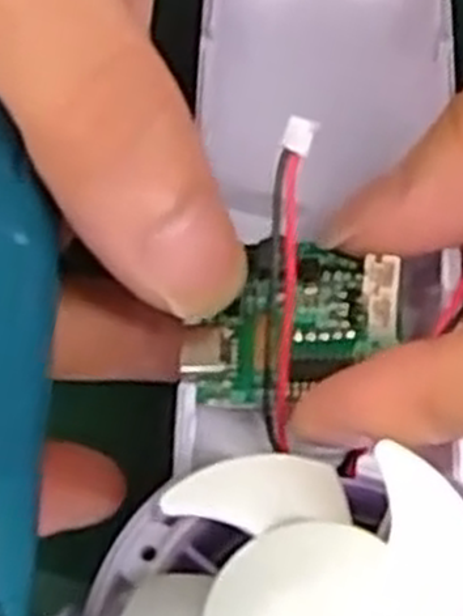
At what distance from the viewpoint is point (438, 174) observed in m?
0.148

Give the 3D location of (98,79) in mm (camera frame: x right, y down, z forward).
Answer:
(-16, -28, 135)

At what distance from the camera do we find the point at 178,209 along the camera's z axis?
0.146 m

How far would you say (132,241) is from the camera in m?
0.145

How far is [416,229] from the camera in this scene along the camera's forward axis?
0.495ft

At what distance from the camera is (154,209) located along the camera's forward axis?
0.144 meters

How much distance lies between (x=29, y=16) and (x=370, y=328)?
0.063m

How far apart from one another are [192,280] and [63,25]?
3.7 cm

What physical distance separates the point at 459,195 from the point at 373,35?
2.38 inches

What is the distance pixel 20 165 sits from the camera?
5.72 inches

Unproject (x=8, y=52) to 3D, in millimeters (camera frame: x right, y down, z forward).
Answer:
(-27, -31, 133)

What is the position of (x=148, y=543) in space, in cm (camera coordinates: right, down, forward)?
(-1.2, 3.3, 14.4)

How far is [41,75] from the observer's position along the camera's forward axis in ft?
0.438

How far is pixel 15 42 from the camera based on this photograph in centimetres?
13.3

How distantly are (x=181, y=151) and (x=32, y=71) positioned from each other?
22 millimetres

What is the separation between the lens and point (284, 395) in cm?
14.8
